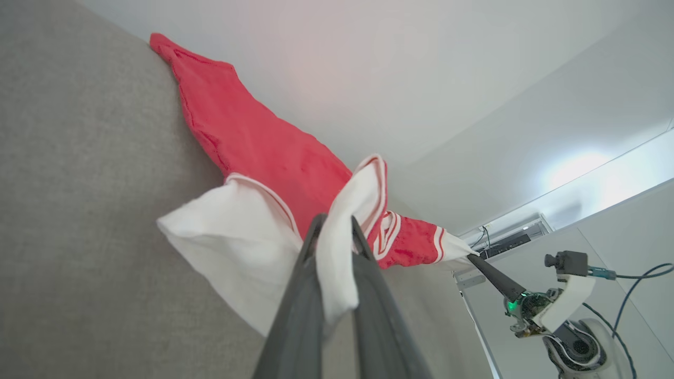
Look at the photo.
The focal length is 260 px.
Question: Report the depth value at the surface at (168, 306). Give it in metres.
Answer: 0.155 m

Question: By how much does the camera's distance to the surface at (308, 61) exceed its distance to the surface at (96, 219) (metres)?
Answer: 0.296 m

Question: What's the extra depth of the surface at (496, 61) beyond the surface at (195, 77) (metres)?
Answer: 0.248 m

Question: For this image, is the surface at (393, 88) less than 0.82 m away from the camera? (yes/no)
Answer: Yes

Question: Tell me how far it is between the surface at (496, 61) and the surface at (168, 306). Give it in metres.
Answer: 0.664 m

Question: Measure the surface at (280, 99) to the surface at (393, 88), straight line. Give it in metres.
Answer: 0.229 m

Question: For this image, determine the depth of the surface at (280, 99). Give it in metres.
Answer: 0.489 m

